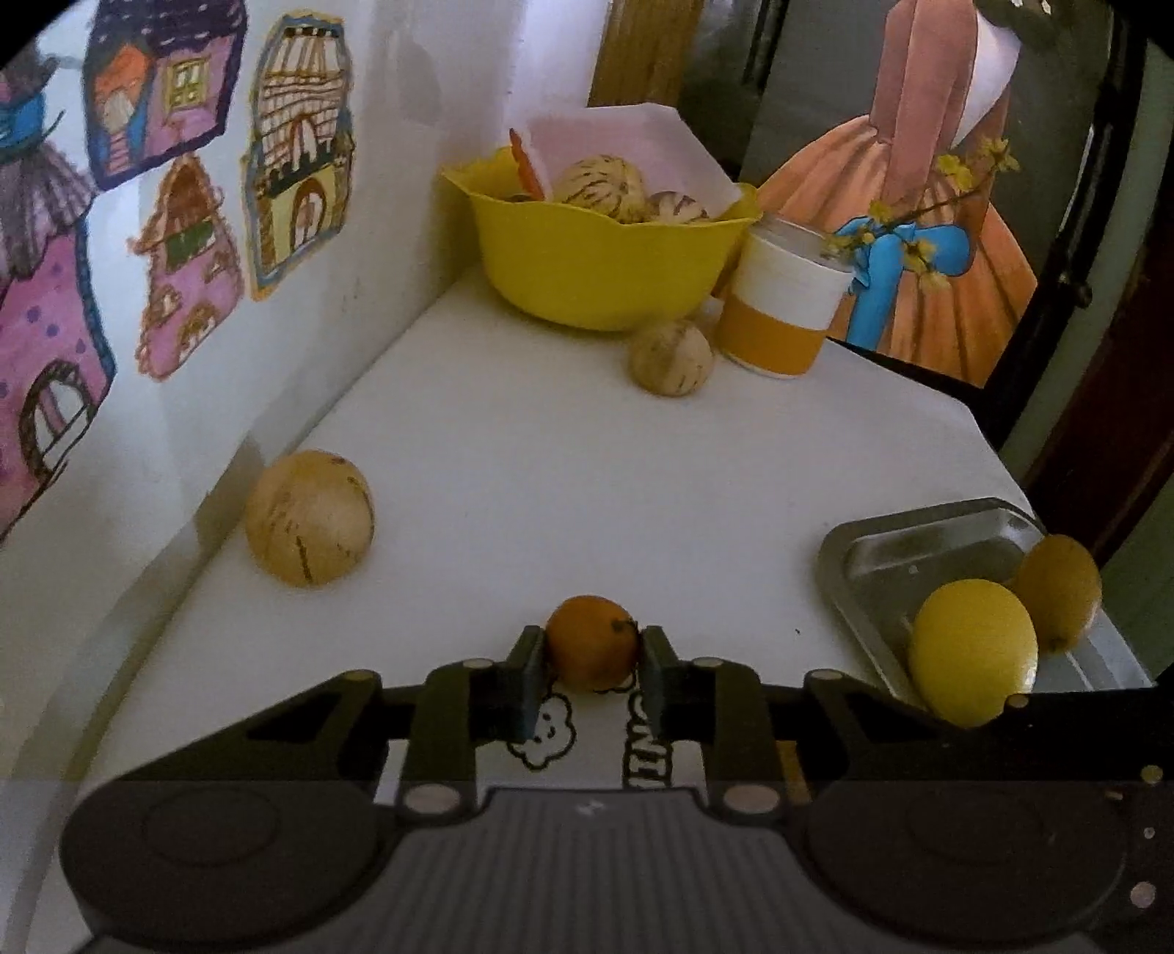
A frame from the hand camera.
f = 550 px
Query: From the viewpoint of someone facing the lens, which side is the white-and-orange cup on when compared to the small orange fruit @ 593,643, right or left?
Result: left
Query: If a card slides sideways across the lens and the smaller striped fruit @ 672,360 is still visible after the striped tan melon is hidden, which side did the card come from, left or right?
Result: left
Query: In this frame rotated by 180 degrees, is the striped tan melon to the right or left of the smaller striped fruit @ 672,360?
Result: right
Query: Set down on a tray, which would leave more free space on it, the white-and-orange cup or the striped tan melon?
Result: the striped tan melon
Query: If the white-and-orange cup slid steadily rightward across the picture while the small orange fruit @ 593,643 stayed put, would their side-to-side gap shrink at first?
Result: no
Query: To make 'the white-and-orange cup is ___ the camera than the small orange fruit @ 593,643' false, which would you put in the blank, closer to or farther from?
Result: closer to
